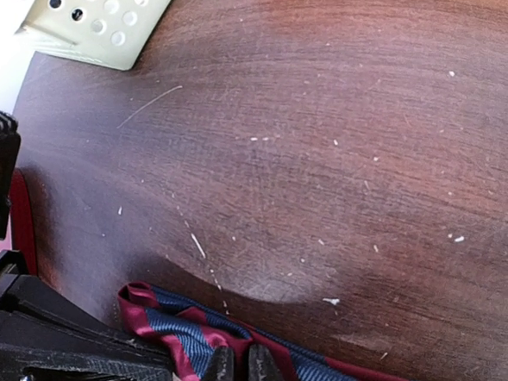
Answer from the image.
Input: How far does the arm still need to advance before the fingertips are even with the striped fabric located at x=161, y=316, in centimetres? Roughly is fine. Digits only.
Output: 2
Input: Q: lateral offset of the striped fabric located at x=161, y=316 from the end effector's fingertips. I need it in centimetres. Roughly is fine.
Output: left by 3
